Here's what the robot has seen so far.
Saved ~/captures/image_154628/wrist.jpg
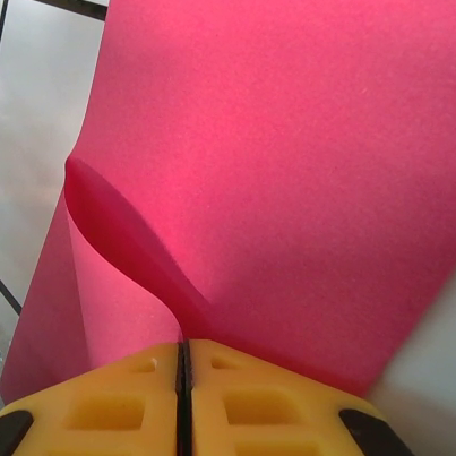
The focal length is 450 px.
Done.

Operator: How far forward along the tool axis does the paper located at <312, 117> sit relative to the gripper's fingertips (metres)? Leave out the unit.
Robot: 0.008
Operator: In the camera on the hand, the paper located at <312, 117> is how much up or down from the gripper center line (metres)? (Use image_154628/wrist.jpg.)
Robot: up: 0.051
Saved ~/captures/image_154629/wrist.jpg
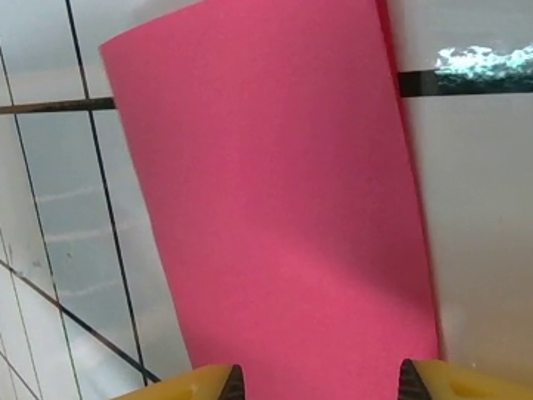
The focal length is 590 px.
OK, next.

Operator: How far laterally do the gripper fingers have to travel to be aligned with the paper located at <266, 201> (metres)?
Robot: left: 0.012
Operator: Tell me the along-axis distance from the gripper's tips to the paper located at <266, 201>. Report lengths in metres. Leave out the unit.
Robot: 0.043
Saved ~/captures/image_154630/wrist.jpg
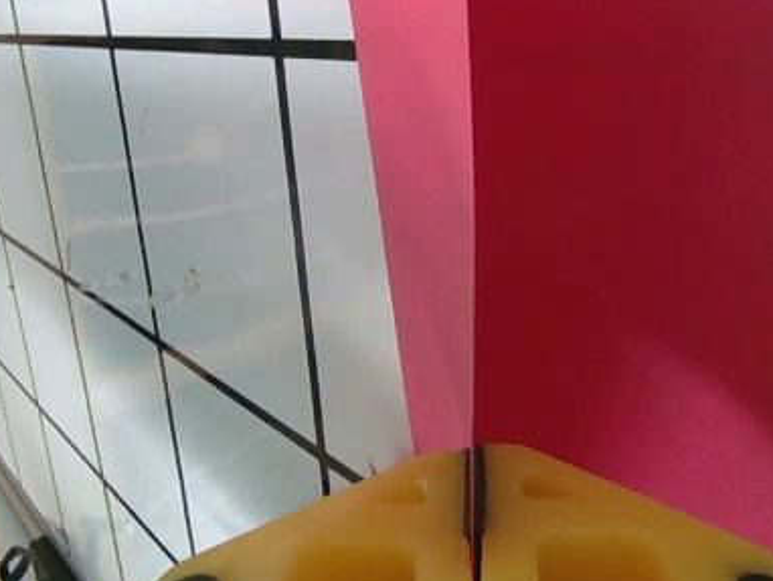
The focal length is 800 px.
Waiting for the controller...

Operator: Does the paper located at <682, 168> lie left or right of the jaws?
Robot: right
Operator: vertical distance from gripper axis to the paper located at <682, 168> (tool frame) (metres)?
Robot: up: 0.029
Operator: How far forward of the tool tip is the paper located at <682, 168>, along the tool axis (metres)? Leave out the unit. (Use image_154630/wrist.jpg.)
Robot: 0.026
